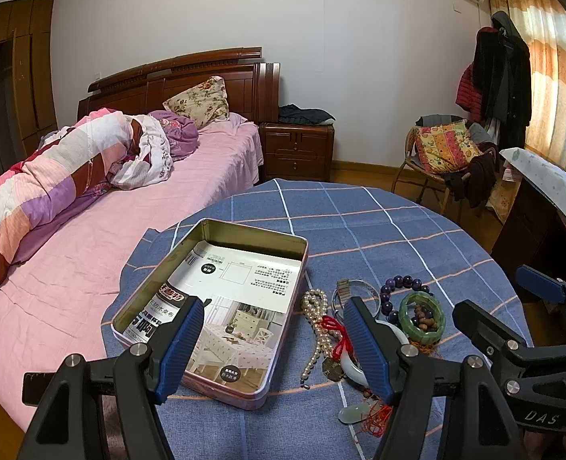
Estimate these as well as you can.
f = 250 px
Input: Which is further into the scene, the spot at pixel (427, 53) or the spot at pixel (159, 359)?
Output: the spot at pixel (427, 53)
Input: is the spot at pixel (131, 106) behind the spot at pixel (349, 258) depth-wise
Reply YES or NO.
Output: YES
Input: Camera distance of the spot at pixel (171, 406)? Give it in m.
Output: 0.16 m
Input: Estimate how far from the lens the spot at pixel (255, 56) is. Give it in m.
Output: 1.55 m
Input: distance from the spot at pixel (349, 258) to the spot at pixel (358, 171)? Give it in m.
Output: 2.01 m
